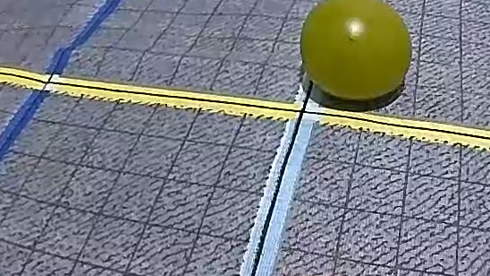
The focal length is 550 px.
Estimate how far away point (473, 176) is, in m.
0.163
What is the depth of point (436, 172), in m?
0.164
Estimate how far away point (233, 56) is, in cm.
20.3
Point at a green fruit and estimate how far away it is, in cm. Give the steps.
Position in the image: (352, 34)
Endpoints: (300, 46), (410, 46)
Span in the image = 410 - 300 = 110 px
Physical span ~ 3.5 cm
Distance from the camera = focal length * physical span / span in the image = 550 * 3.5 / 110 = 17.5 cm
